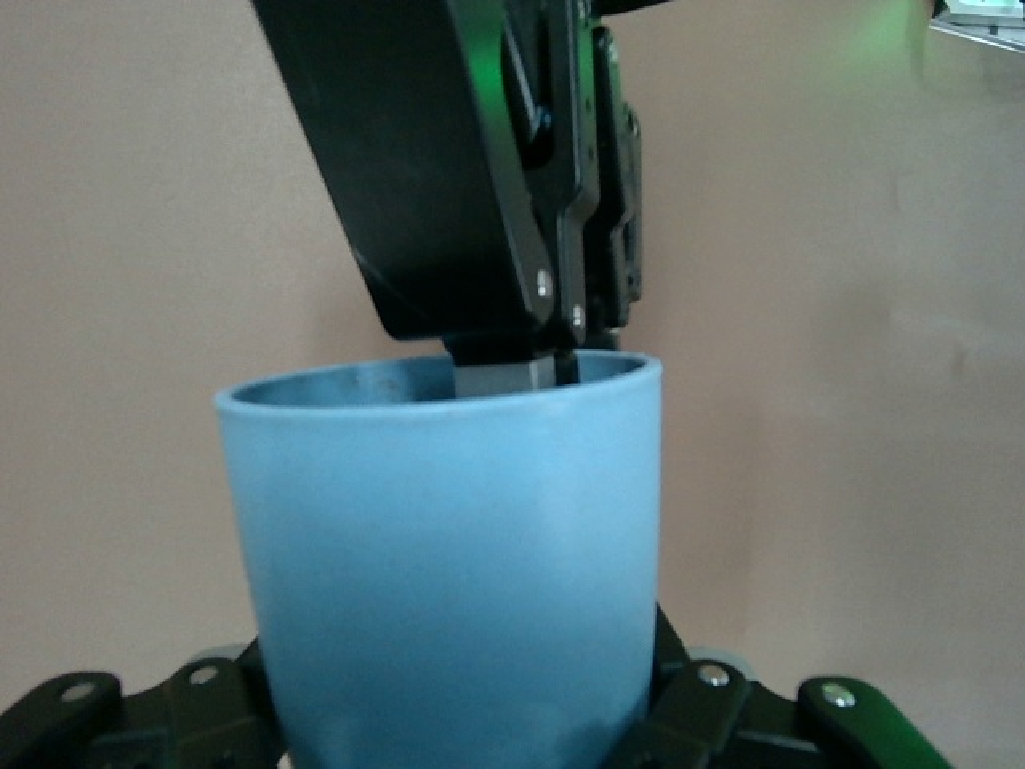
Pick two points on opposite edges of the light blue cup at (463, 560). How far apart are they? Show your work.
Actual span: about 6.3 cm
Edge pixels: (245, 560), (655, 560)
Span in the image = 655 - 245 = 410 px
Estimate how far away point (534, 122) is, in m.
0.109
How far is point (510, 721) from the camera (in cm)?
8.5
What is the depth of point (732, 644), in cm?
45.8
